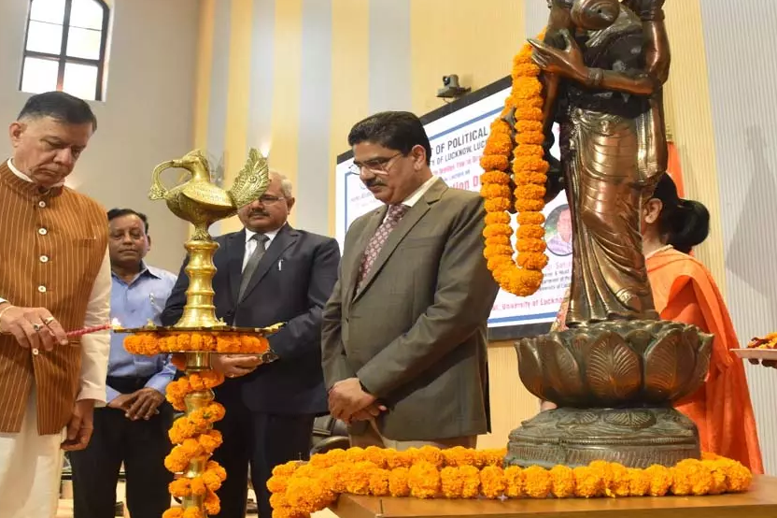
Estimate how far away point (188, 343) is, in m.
1.646
